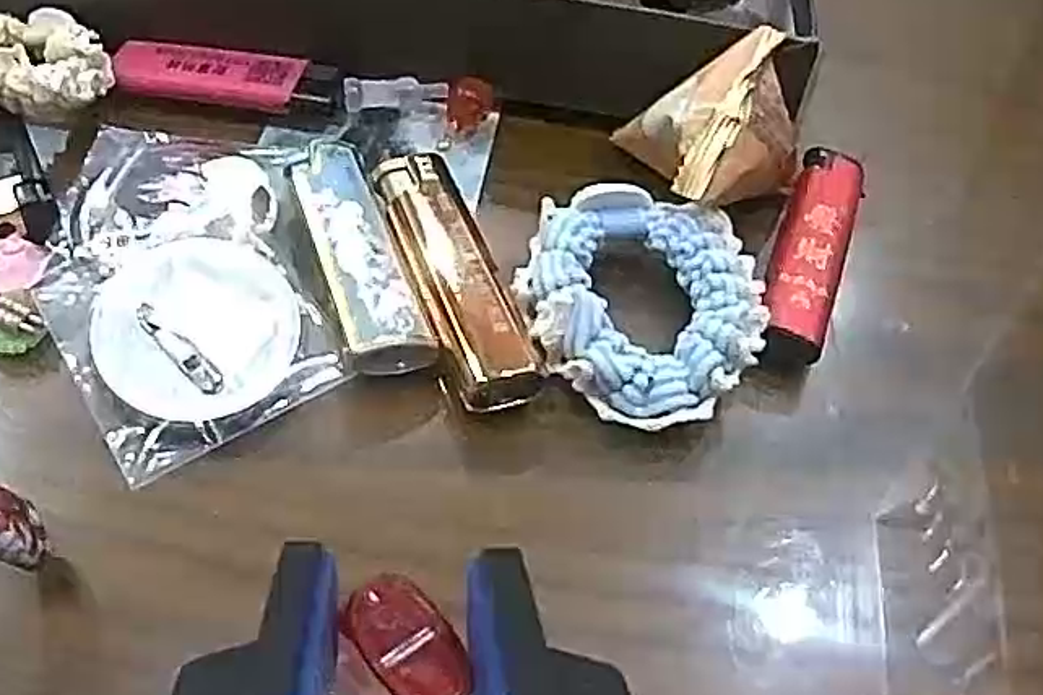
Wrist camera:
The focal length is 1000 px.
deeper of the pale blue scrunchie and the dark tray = dark tray
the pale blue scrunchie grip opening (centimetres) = 6
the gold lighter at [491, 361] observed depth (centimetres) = 23
